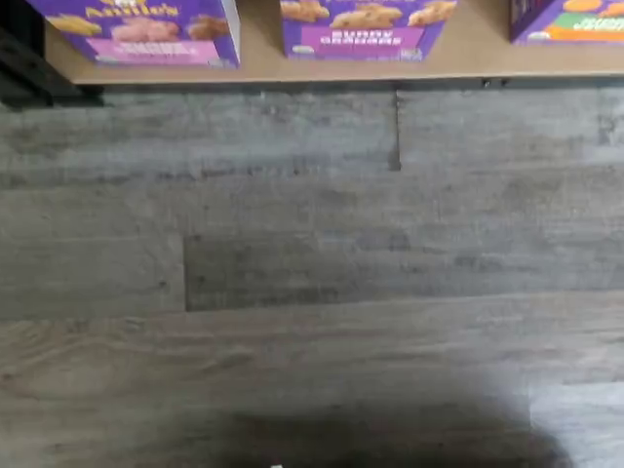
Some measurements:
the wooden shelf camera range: 58.8 centimetres
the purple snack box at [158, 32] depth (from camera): 47.4 centimetres
